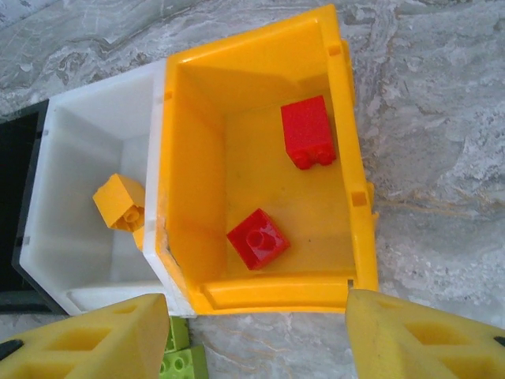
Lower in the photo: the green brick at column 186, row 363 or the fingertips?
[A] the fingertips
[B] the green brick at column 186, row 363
B
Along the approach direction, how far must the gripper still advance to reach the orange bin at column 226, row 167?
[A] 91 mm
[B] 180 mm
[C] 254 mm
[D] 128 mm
B
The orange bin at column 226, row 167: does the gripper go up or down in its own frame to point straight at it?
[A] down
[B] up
A
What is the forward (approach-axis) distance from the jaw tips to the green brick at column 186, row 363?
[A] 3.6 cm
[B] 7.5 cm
B
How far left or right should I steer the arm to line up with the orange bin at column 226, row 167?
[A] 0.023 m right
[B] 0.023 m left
B
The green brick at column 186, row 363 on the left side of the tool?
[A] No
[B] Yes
B
